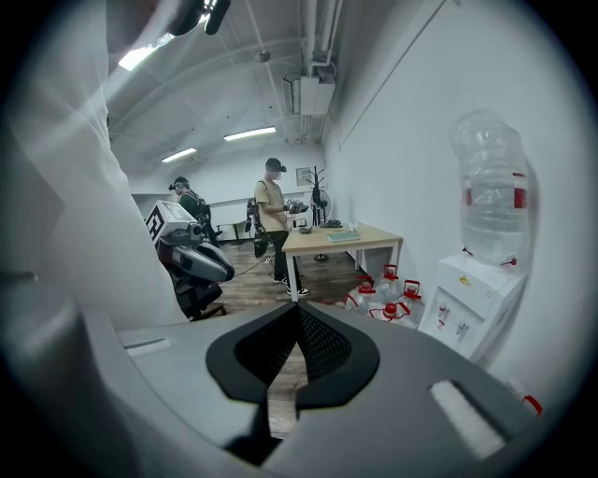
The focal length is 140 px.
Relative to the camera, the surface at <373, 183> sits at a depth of 1.42 m.
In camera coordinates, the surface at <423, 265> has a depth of 0.77 m.
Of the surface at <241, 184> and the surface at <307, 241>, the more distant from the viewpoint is the surface at <241, 184>.
